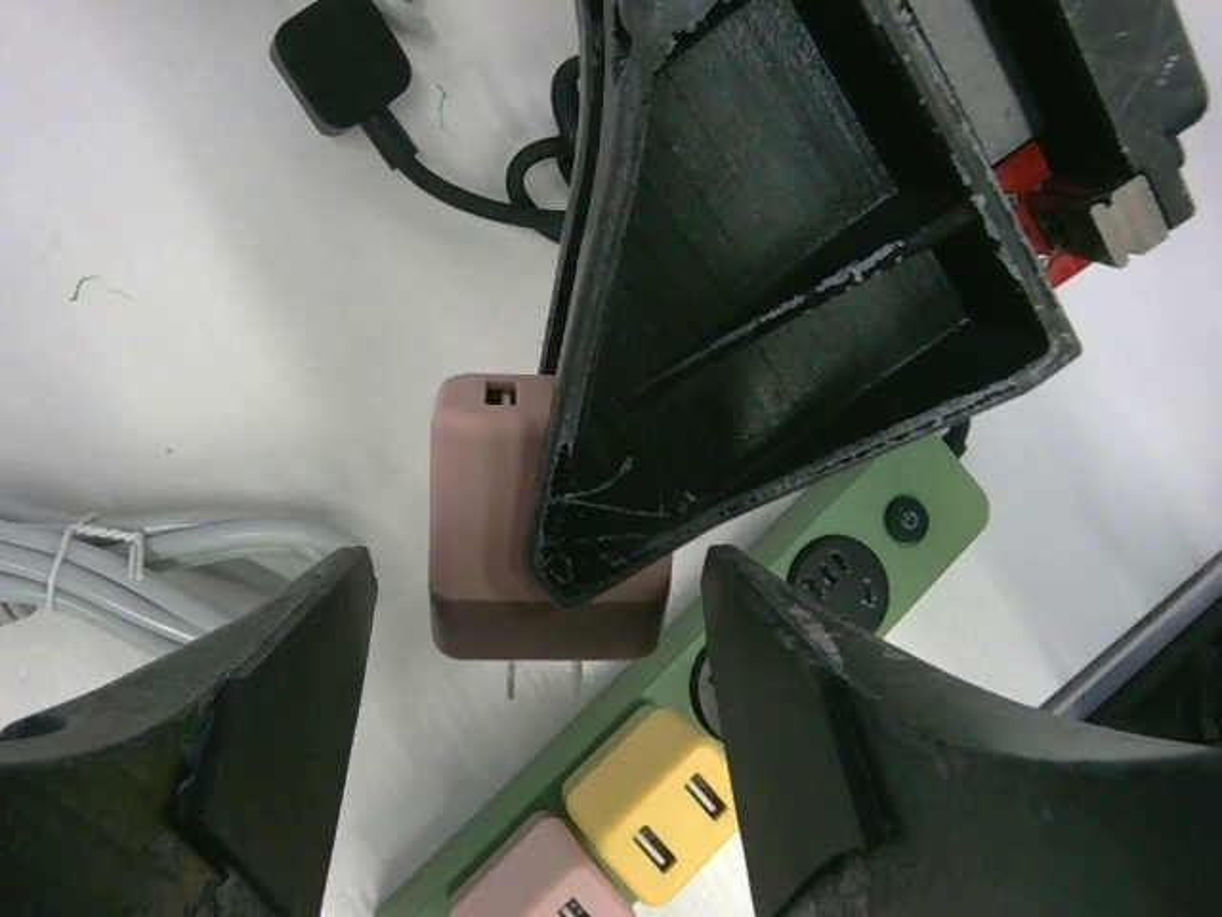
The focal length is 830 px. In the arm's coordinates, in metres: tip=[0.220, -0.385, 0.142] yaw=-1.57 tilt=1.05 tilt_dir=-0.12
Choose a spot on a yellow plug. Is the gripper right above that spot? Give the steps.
Yellow plug: at (650, 791)
Spot straight below the gripper: (536, 564)
Offset right in the image: about 0.040 m
Offset up in the image: about -0.055 m
Image right, in the arm's axes = (cos(yaw), sin(yaw)) = (cos(-1.57), sin(-1.57)) = (0.001, -1.000)
Image up, in the arm's axes = (-sin(yaw), cos(yaw)) = (1.000, 0.001)
Move = offset right * image right + offset up * image up = 0.040 * (0.001, -1.000) + (-0.055) * (1.000, 0.001) = (-0.055, -0.040) m
Goal = tip + move = (0.220, -0.385) + (-0.055, -0.040) = (0.165, -0.425) m
Length of the move = sqrt((-0.055)^2 + (-0.040)^2) = 0.068 m
Lined up (within 0.02 m)? 0.068 >= 0.02, so no
